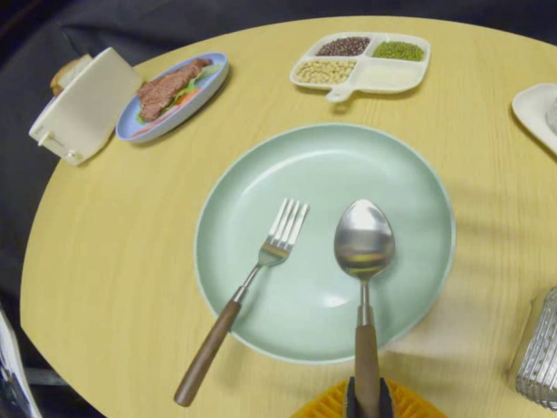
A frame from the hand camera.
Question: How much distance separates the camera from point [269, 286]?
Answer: Around 21.7 centimeters.

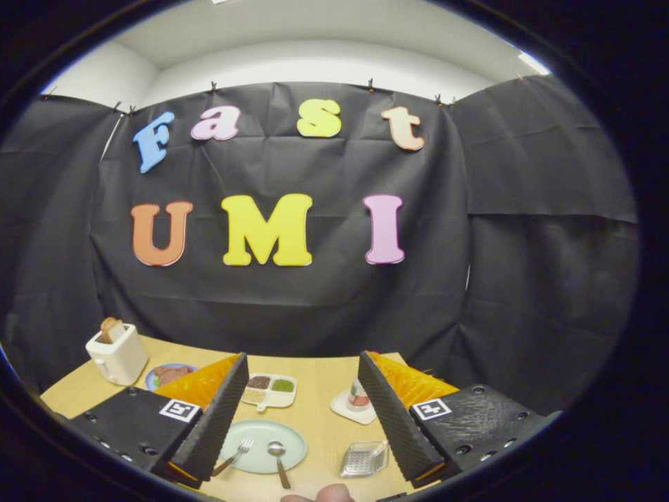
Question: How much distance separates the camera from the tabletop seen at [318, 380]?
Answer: Around 58.3 centimeters.

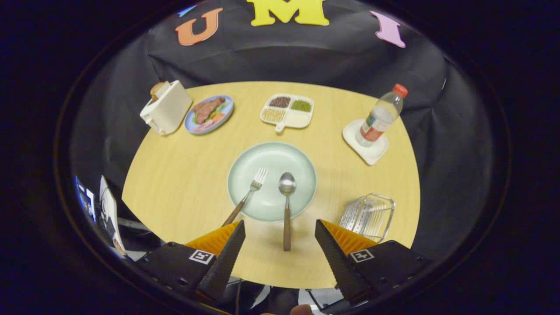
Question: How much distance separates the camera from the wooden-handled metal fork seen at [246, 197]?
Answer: Around 27.5 centimeters.

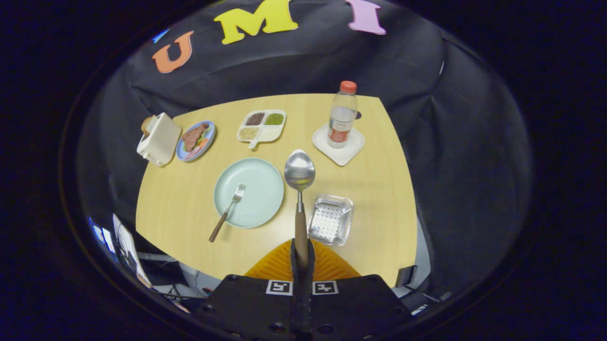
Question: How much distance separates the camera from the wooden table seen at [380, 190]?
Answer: Around 37.0 centimeters.

